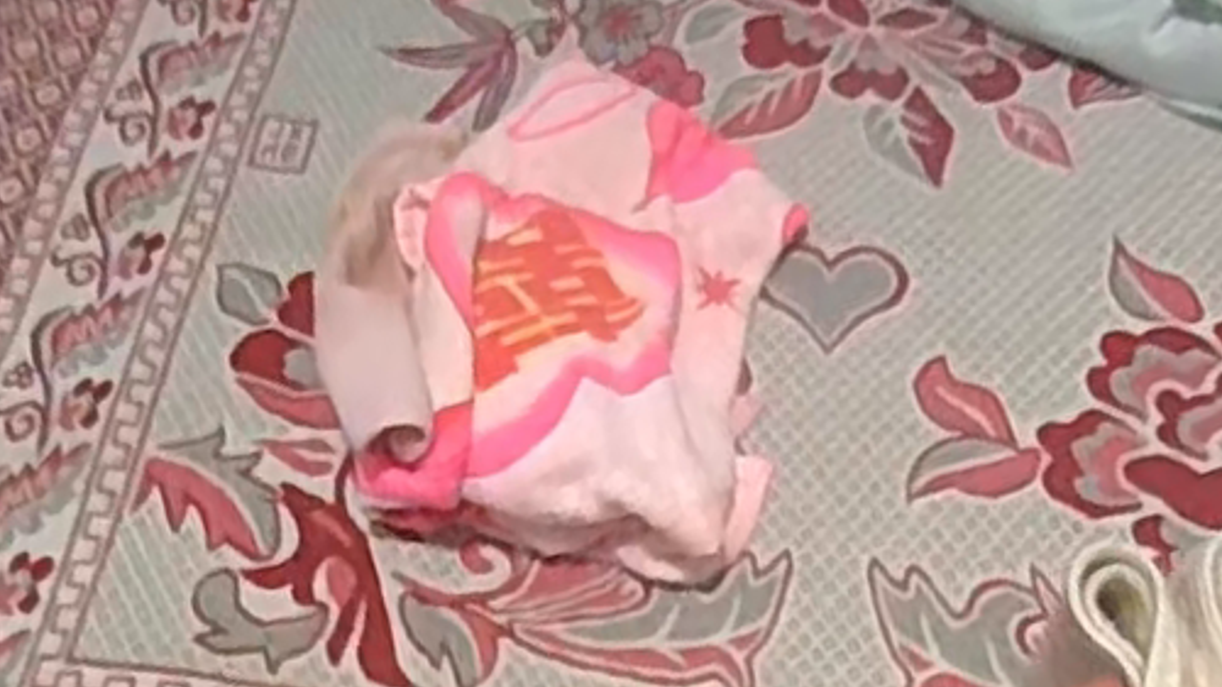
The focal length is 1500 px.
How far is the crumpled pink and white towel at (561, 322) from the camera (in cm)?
73.7
